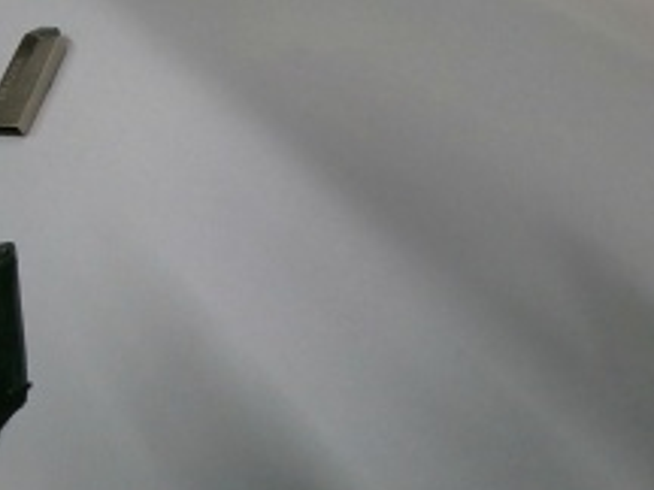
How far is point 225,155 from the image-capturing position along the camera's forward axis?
0.533ft

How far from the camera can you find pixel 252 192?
156mm

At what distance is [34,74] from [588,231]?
14.8 centimetres

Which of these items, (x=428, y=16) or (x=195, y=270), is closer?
(x=195, y=270)

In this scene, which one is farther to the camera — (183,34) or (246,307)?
(183,34)

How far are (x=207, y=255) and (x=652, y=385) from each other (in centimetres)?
9.3

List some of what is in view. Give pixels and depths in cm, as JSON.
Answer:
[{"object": "small metal stick", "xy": [22, 83], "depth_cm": 17.4}, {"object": "table", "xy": [364, 80], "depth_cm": 17.1}]

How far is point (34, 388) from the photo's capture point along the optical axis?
5.33 inches

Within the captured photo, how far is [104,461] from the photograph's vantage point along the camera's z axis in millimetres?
128

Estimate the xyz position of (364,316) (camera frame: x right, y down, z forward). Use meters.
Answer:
(0.008, 0.015, 0.139)

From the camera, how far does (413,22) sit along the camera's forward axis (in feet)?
0.587

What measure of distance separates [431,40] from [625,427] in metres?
0.104

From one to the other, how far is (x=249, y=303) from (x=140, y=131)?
59 millimetres

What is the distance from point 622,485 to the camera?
0.120 m

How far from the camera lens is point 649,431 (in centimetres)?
12.4

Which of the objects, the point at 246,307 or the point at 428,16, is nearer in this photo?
the point at 246,307

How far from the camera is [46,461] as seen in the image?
12.9 centimetres

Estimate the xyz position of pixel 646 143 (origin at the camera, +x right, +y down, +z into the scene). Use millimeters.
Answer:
(72, -23, 154)
